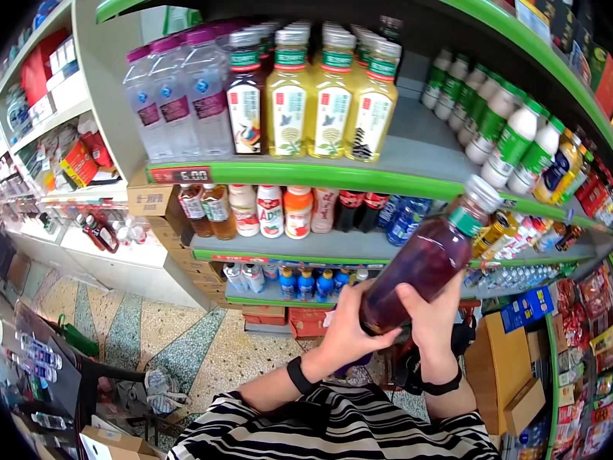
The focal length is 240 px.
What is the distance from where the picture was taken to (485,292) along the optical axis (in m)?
0.90

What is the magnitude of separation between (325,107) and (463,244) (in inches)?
9.84

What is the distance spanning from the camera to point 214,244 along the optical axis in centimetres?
63.4

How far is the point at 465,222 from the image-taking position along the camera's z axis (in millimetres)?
196

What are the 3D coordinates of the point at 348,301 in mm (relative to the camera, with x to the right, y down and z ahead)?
(59, 102, 323)

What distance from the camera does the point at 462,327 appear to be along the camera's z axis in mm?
766

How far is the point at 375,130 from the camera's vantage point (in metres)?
0.32

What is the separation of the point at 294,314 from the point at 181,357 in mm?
779

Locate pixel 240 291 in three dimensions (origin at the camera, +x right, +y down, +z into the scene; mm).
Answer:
(-258, 238, 873)

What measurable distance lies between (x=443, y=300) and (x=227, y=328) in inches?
52.69

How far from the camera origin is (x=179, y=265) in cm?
95.0

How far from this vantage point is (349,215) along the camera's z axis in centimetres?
61.2

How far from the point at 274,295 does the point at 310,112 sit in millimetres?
726

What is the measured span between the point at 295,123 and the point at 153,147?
0.25 meters

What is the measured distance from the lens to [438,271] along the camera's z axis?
22.9 centimetres

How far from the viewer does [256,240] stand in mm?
634

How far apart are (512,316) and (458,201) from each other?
4.611 ft

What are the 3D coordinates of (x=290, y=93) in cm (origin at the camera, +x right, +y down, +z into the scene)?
(-2.3, -18.1, 27.7)
